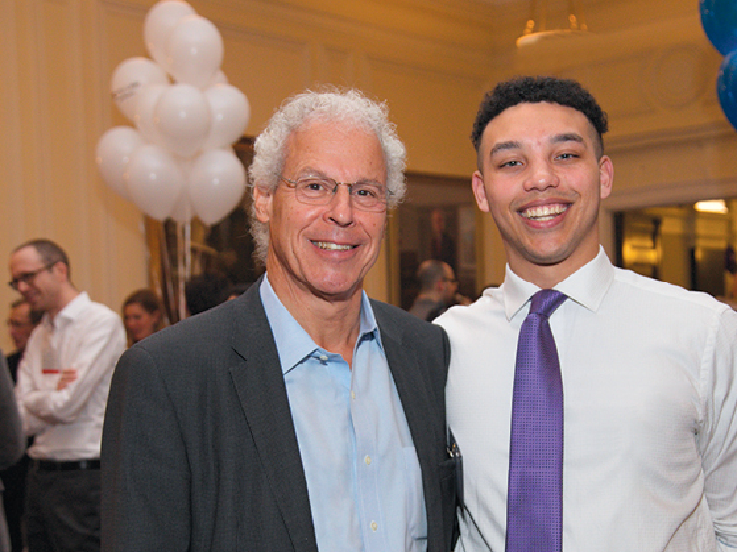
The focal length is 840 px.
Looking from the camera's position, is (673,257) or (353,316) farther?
(673,257)

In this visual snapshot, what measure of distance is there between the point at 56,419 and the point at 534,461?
8.60 feet

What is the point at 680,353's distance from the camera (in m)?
1.59

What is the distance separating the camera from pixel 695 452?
158 centimetres

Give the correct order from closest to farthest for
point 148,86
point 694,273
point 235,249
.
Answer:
point 148,86
point 235,249
point 694,273

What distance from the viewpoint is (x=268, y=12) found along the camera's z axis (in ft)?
23.1

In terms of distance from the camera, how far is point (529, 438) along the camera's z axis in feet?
5.11

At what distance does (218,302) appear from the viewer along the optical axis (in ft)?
13.4

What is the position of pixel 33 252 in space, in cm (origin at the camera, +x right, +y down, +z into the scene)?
(-148, -11, 382)

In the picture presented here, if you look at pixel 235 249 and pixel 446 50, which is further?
pixel 446 50

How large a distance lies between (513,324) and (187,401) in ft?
2.24

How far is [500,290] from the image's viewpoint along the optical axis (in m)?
1.86

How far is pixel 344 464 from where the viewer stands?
5.02 ft

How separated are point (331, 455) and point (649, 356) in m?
0.63

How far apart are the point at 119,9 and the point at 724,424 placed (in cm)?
570

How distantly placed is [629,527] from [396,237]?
6386 millimetres

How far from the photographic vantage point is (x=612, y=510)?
1.52 meters

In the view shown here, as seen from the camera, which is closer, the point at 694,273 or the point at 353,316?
the point at 353,316

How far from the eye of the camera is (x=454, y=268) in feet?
27.4

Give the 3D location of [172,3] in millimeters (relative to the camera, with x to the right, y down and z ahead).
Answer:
(-1128, -1571, 4927)

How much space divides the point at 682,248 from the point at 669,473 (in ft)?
28.4

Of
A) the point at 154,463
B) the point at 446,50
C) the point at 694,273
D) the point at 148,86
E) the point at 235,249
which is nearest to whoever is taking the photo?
the point at 154,463

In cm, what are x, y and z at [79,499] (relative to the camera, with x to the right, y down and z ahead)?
(-119, 93, 357)
